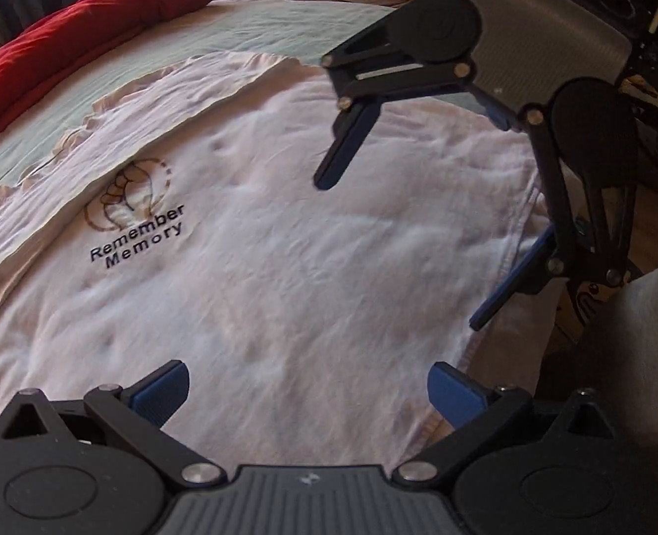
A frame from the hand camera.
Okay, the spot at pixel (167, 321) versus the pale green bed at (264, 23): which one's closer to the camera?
spot at pixel (167, 321)
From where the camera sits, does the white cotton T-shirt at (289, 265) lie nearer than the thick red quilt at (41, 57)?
Yes
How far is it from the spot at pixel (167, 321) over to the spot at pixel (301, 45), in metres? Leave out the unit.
0.415
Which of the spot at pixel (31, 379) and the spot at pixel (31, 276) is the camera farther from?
spot at pixel (31, 276)
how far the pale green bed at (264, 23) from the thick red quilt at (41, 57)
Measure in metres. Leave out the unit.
0.468
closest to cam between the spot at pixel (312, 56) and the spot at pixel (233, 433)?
spot at pixel (233, 433)
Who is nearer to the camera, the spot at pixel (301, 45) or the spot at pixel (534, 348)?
spot at pixel (534, 348)
